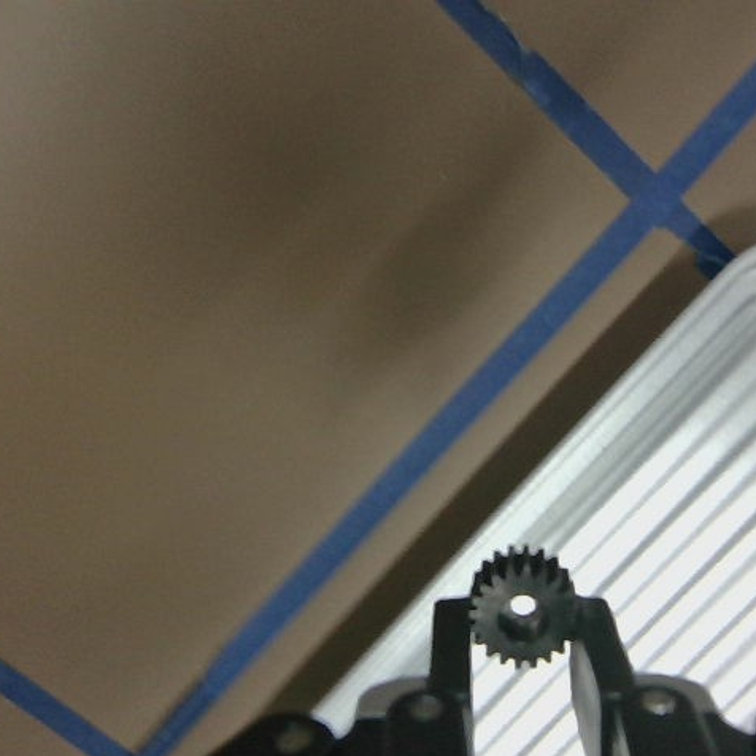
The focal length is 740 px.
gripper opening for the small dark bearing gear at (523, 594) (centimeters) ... 2.1
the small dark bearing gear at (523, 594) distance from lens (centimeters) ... 15.1
